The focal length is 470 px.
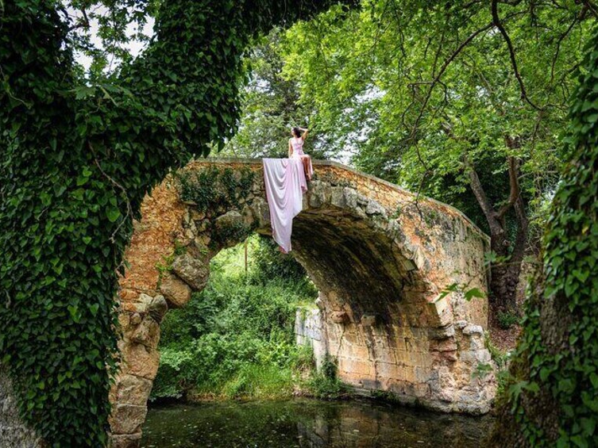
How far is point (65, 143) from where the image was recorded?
336cm

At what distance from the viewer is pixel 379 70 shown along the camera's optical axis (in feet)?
26.2

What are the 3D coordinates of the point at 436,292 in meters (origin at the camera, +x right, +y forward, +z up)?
(2.64, 9.12, -1.31)

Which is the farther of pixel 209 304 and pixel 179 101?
pixel 209 304

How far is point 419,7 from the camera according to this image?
196 inches

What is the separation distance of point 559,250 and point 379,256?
284 inches

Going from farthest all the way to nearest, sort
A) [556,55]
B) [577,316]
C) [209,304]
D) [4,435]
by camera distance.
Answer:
1. [209,304]
2. [556,55]
3. [4,435]
4. [577,316]

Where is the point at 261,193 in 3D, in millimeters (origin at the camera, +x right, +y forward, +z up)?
(-534, 6754, 442)

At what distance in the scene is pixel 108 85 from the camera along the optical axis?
3.19 meters

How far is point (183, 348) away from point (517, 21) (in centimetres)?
934

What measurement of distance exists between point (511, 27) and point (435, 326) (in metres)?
5.48

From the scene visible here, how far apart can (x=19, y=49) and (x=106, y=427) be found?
9.38 feet

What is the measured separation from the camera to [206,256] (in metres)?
6.15

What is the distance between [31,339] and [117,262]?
80 centimetres

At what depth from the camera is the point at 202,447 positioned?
6892mm

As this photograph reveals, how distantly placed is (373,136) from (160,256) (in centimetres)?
518

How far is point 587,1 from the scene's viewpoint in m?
3.60

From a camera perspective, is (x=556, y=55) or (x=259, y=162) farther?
(x=259, y=162)

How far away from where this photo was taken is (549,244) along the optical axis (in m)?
2.09

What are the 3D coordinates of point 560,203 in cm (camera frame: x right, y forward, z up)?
(117, 212, 9)

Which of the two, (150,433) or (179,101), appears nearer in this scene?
(179,101)

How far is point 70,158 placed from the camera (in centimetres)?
338

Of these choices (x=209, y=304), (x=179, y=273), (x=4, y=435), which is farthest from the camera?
(x=209, y=304)
